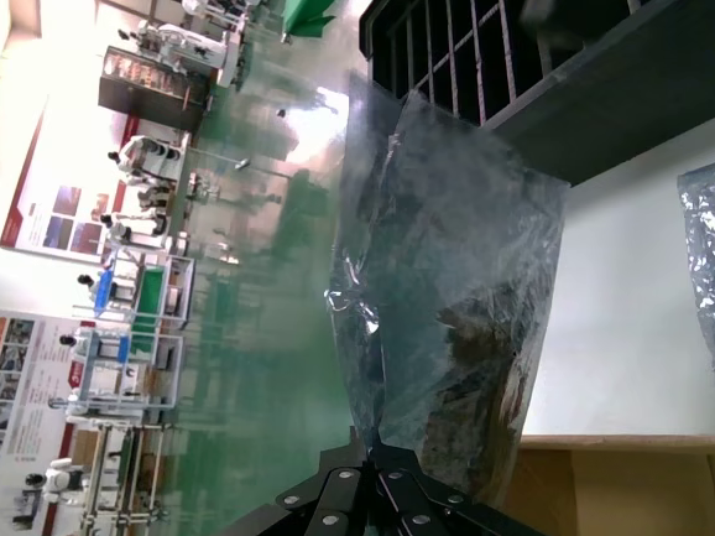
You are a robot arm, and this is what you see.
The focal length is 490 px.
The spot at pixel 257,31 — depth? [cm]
590.2 cm.
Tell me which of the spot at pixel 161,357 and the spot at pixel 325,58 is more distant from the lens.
The spot at pixel 161,357.
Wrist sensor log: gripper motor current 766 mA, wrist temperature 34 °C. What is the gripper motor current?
766 mA
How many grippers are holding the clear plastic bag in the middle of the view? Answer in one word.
One
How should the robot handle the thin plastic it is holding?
Keep a firm grip on its edge and move it slowly so it doesn't slip, snag or tear.
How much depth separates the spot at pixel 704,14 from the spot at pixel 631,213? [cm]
15.1 cm.
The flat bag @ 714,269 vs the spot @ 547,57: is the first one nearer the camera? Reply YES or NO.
YES.
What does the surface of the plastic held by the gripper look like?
It is see-through and wrinkled, with shiny creases that catch the light.
